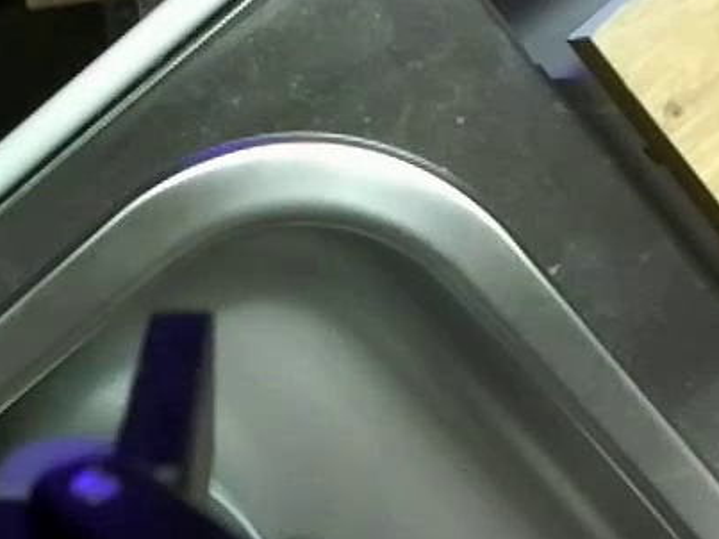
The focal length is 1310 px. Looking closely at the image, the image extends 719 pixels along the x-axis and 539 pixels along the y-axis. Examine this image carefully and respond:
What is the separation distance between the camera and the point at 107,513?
0.365 feet

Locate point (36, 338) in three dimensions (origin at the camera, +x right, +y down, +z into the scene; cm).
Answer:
(-11.9, 2.5, 47.5)

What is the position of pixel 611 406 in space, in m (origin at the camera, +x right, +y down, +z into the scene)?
(0.095, 0.052, 0.505)

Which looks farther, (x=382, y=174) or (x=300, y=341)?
(x=300, y=341)

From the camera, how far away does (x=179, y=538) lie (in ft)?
0.353

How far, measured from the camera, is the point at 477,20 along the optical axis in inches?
19.69

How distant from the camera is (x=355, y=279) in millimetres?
617

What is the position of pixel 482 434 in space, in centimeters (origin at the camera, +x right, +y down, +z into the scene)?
(6.0, 8.2, 65.3)

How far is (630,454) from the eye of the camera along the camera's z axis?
0.508 metres

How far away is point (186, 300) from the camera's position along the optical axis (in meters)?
0.622

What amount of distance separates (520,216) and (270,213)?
9.6 centimetres

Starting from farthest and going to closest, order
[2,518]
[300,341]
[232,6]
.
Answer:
[300,341]
[232,6]
[2,518]

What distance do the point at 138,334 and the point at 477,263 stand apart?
0.193m

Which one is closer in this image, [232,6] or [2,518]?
[2,518]

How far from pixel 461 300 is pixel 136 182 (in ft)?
0.437

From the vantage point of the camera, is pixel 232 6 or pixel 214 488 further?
pixel 214 488

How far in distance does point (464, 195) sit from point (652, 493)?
0.136m

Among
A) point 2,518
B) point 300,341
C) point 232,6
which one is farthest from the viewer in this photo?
point 300,341

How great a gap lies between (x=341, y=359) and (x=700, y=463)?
191 millimetres

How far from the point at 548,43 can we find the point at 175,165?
0.183m

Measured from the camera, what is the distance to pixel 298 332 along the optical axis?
635 millimetres

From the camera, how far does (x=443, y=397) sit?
2.127ft

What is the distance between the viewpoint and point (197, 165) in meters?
0.484
